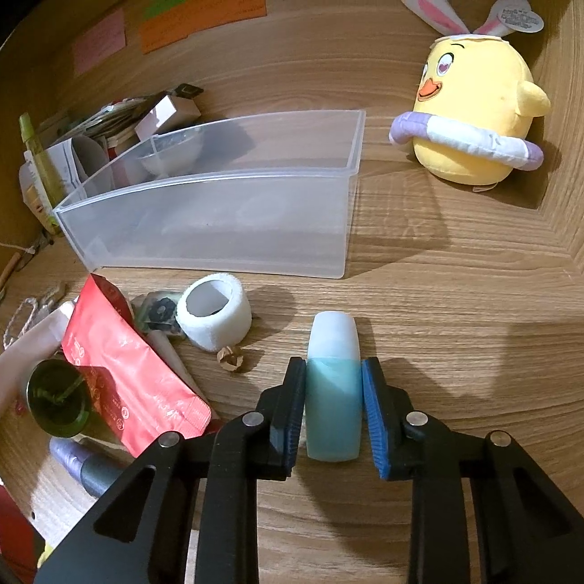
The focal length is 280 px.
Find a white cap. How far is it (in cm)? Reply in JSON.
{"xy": [334, 337], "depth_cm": 12.4}
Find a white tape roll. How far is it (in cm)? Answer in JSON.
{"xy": [212, 294], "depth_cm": 14.6}
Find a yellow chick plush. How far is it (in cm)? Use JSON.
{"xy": [479, 100], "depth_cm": 16.5}
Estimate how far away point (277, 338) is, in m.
0.147
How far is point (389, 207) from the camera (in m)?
0.230
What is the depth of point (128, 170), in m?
0.220
